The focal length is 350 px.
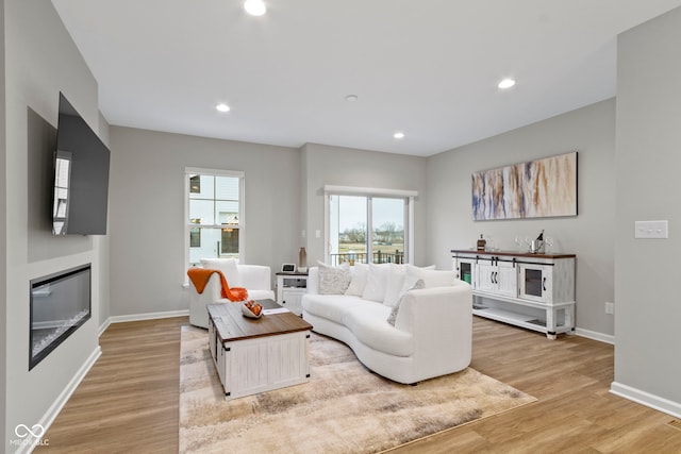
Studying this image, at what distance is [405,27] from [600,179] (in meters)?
3.02

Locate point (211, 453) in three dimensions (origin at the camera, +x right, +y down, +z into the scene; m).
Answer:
(-0.71, 1.24, 1.92)

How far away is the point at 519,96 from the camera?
12.3ft

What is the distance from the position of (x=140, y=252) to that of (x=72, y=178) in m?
2.89

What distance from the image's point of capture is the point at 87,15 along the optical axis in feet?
7.74

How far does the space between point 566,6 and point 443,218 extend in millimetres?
4149

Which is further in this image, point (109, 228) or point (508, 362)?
point (109, 228)

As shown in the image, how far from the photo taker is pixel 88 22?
8.02 feet

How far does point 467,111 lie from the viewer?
13.8 feet

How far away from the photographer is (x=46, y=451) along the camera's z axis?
1.95m

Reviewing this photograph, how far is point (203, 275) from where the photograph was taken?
429 cm

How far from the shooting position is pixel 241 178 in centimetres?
548

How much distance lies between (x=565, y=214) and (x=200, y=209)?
195 inches

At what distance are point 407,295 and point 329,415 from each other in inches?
41.3

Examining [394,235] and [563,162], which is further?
[394,235]

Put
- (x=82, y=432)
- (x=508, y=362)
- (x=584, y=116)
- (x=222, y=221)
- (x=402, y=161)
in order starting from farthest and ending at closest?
1. (x=402, y=161)
2. (x=222, y=221)
3. (x=584, y=116)
4. (x=508, y=362)
5. (x=82, y=432)

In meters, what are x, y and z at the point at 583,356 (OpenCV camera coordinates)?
(2.38, 1.27, 3.43)

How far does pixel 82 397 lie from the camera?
8.46 feet

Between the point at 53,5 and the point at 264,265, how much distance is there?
3999 millimetres

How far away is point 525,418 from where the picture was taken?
2289 mm

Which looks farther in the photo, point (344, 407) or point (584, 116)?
point (584, 116)

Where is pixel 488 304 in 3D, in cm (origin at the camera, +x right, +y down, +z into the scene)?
(225, 117, 529)

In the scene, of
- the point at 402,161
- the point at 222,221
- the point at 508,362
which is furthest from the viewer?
the point at 402,161
